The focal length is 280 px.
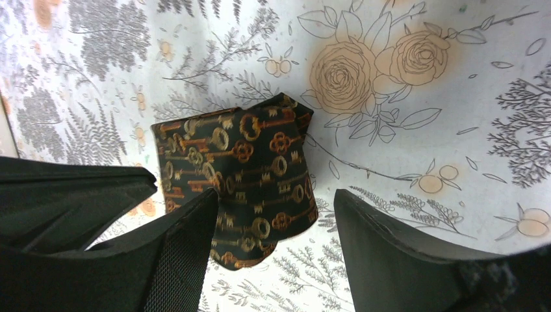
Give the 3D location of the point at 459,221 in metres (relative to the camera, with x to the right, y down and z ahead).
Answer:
(0.098, 0.034, 0.150)

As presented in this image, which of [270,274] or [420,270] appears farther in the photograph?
[270,274]

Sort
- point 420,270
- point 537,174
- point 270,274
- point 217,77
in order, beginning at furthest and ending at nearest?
point 270,274 → point 217,77 → point 537,174 → point 420,270

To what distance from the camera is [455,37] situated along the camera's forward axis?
131 mm

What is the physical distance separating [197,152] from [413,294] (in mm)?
121

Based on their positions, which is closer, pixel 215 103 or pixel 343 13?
pixel 343 13

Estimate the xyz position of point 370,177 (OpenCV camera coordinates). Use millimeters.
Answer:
(56, 11, 170)

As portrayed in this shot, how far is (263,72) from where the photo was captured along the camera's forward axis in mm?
190

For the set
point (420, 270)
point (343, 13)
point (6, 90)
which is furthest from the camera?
point (6, 90)

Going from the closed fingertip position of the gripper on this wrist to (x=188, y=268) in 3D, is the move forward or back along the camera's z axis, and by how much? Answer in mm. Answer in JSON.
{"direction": "back", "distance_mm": 50}

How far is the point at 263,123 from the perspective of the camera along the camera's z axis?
140mm

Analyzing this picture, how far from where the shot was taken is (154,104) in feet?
0.844

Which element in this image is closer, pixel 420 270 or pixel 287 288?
pixel 420 270

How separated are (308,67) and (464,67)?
8.2cm

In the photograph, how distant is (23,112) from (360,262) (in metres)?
0.545

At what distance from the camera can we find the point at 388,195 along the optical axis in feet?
0.547

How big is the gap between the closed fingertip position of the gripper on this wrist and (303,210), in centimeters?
1.8

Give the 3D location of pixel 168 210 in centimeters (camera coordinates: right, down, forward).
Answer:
(-7.2, 3.4, 18.3)

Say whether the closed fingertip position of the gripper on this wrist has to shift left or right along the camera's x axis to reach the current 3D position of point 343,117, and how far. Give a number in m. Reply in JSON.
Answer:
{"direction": "right", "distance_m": 0.040}

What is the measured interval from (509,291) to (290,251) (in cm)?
18.6

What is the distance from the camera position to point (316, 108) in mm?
177

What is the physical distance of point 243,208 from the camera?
0.477ft

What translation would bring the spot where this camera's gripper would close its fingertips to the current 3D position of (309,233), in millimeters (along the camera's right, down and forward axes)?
(24, 36, 55)

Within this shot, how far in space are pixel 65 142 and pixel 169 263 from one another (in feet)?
1.294

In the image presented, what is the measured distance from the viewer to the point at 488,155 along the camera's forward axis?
5.36 inches

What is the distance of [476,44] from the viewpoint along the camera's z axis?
0.418 ft

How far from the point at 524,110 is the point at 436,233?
2.95 inches
